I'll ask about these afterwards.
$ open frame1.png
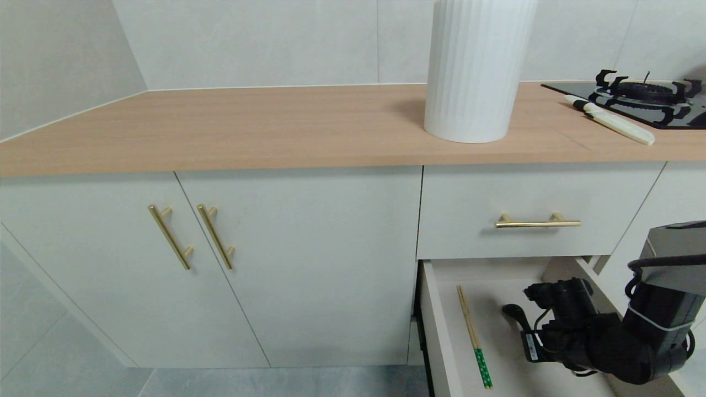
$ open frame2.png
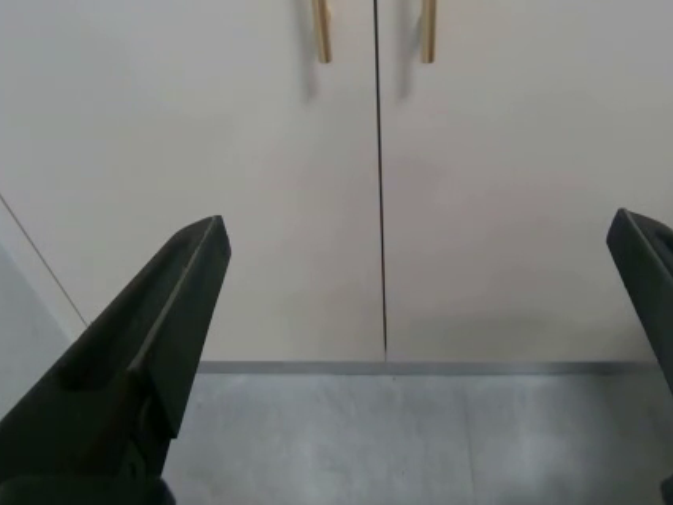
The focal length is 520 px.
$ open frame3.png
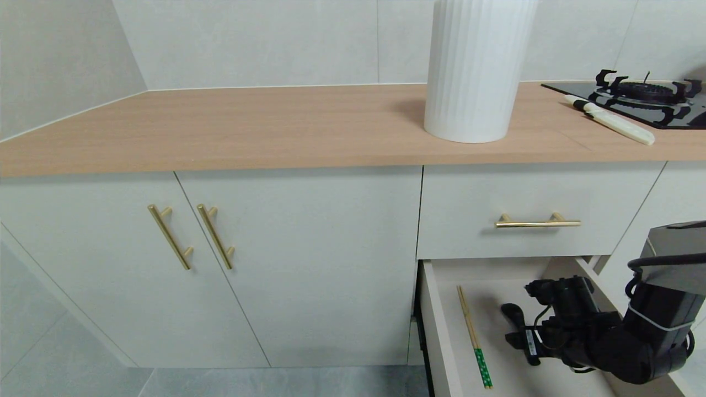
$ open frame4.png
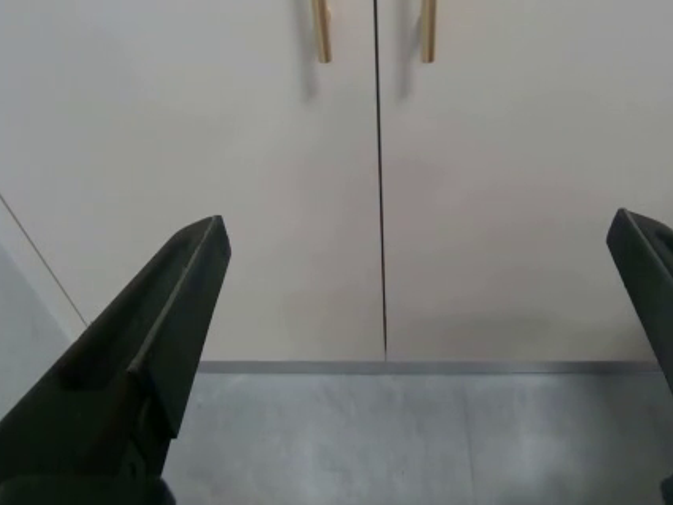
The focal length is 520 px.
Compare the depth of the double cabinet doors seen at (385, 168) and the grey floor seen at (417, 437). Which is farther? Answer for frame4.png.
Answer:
The grey floor is further away.
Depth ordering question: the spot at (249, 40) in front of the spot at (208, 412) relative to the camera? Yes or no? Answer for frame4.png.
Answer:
Yes
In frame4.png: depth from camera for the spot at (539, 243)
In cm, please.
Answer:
Roughly 48.1 cm from the viewpoint.
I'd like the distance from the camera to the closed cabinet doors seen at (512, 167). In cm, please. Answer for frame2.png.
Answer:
The closed cabinet doors seen at (512, 167) sits about 42.4 cm away.
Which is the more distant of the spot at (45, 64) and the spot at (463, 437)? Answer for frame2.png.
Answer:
That's the spot at (463, 437).
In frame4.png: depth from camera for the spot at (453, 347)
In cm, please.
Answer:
I'd estimate 59.8 cm.
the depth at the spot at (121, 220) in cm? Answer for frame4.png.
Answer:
Its depth is about 49.1 cm.
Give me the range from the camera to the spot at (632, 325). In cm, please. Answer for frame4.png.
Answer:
About 56.7 cm from the camera.
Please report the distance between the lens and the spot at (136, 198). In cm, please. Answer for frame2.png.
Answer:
It's about 47.1 cm away.
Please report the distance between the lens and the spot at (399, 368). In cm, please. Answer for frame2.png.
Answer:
It's roughly 71.9 cm from the lens.
